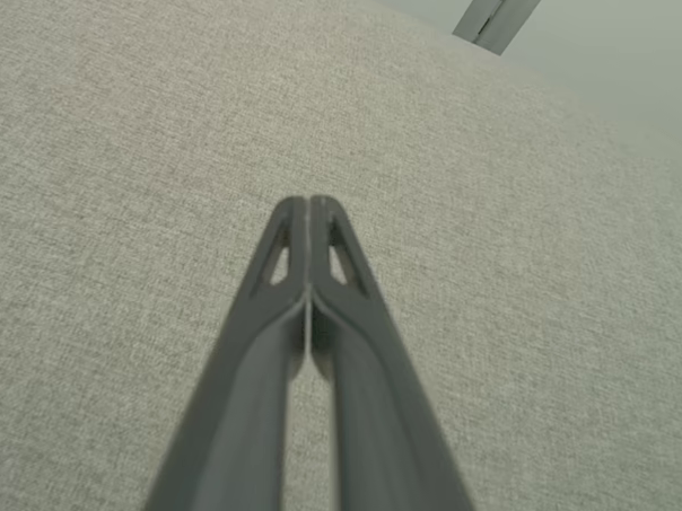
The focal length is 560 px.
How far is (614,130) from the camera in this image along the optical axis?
15.85 inches

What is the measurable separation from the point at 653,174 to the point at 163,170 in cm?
32.4

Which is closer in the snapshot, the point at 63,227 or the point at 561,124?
the point at 63,227

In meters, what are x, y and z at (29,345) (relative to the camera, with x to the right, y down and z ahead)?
(-0.089, 0.026, 0.154)

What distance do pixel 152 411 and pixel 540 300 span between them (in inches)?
6.58

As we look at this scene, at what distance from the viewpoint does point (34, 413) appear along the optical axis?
14.7cm

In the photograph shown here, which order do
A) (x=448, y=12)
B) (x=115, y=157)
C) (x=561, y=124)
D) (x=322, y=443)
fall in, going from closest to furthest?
(x=322, y=443), (x=115, y=157), (x=561, y=124), (x=448, y=12)

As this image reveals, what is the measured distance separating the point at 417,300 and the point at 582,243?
0.373ft

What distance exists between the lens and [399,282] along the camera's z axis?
8.76 inches

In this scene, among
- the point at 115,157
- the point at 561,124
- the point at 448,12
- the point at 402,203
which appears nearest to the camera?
the point at 115,157

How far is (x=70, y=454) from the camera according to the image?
14.7 cm

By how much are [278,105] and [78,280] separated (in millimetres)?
129

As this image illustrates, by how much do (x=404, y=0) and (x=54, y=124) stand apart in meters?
0.58

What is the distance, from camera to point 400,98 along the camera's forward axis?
30.2cm

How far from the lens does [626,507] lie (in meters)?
0.21

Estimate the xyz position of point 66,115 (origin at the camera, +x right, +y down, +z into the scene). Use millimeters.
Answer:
(-107, -55, 202)

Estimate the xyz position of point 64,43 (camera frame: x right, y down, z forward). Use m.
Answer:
(-0.122, -0.094, 0.224)

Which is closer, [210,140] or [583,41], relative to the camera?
[210,140]

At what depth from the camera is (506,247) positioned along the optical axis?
260 millimetres

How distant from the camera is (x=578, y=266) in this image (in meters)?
0.27

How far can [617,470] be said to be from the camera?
0.705ft

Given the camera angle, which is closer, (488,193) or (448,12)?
(488,193)

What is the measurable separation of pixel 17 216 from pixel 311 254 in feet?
0.44
